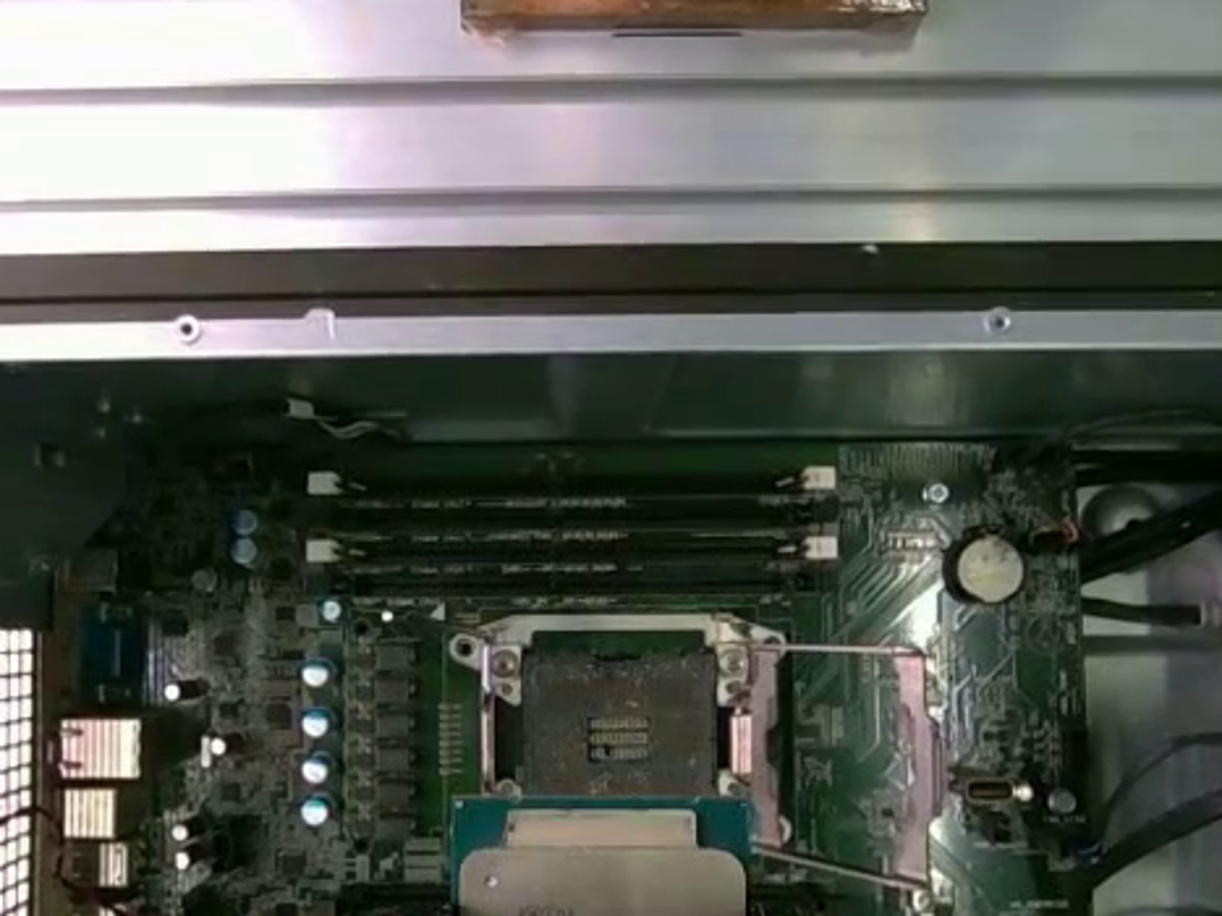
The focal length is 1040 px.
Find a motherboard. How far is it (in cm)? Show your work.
Pixel: (331, 645)
Endpoints: (62, 743), (1083, 753)
Size in the image = sqrt((1083 - 62)^2 + (753 - 743)^2) = 1021 px
Physical size: about 30.0 cm
Depth = focal length * physical size / size in the image = 1040 * 30.0 / 1021 = 30.6 cm
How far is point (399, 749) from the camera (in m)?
0.313
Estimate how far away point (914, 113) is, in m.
0.344
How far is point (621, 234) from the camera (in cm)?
34.3
